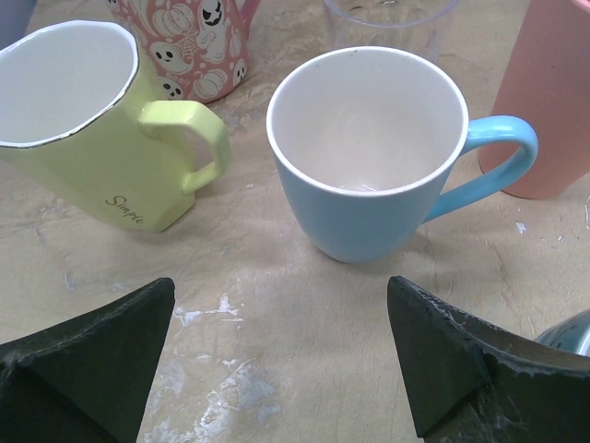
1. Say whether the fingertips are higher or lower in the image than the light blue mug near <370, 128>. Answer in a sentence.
The fingertips are lower in the image.
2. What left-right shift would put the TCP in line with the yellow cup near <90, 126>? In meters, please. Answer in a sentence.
The left-right offset of the yellow cup near <90, 126> with respect to the end effector is 0.081 m left.
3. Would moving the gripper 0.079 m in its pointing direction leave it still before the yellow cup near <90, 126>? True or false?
false
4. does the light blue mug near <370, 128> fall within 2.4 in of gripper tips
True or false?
false
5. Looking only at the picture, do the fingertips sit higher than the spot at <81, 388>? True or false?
True.
